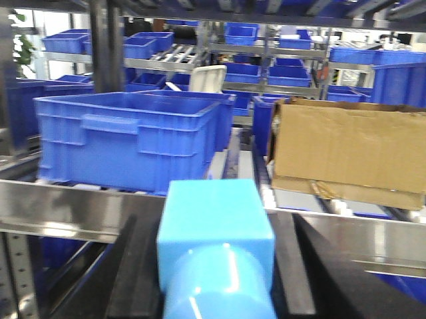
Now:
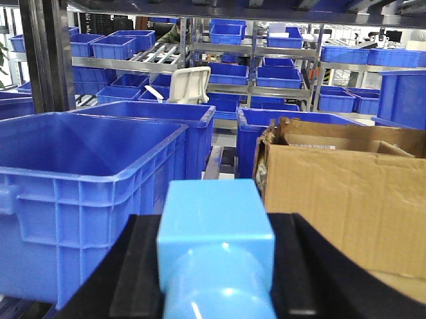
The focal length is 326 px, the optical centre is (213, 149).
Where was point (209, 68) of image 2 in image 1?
[225, 67]
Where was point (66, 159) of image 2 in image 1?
hidden
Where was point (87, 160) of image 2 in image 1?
hidden
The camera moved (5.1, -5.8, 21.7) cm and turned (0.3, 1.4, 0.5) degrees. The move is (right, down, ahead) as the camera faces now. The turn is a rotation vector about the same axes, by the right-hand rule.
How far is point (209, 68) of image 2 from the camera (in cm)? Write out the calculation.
In image 1: (225, 67)
Lens distortion: small
Corrected for the turn = (225, 67) rotated by (-0.3, -1.4, -0.5) degrees = (216, 69)
Disparity in x = 216 − 209 = 7 px, too small to triangulate
Depth ≈ 241.4 cm
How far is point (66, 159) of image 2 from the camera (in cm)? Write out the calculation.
In image 1: hidden, so can't triangulate
Depth ≈ 75.5 cm
